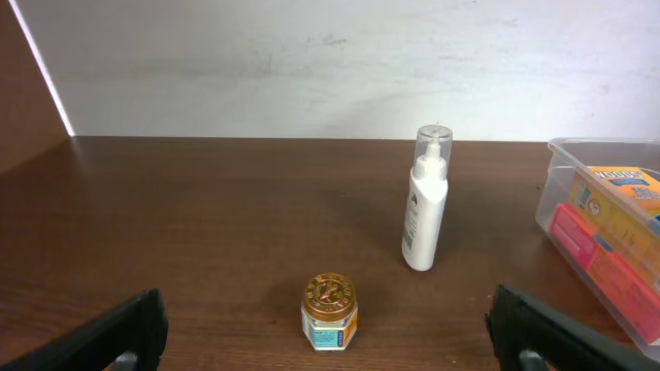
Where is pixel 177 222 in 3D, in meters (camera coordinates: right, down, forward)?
(-0.195, 0.045, 0.419)

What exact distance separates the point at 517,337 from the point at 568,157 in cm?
34.1

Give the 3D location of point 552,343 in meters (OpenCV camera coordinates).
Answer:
(0.046, 0.033, 0.069)

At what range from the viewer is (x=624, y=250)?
0.289 metres

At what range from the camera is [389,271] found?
1.121ft

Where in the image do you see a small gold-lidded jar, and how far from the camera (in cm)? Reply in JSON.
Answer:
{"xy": [328, 310], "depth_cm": 24.6}

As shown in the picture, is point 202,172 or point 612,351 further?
point 202,172

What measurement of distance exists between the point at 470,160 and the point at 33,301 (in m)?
0.590

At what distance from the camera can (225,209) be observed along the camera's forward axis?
440 millimetres

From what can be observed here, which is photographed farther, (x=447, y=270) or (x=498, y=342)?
(x=447, y=270)

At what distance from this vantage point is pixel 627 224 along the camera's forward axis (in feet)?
0.934

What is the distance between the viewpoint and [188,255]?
36.6 centimetres

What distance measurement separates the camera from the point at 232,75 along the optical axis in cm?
59.1

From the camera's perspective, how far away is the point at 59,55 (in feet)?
1.963

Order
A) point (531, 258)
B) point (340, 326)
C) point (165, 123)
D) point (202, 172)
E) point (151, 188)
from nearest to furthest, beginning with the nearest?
point (340, 326) < point (531, 258) < point (151, 188) < point (202, 172) < point (165, 123)

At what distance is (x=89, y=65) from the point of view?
1.979ft

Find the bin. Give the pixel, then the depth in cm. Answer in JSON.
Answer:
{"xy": [566, 170], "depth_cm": 35.6}

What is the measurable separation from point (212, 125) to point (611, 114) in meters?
0.722

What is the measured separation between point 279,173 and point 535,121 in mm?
463

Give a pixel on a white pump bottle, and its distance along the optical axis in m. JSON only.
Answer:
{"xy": [425, 201], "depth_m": 0.297}
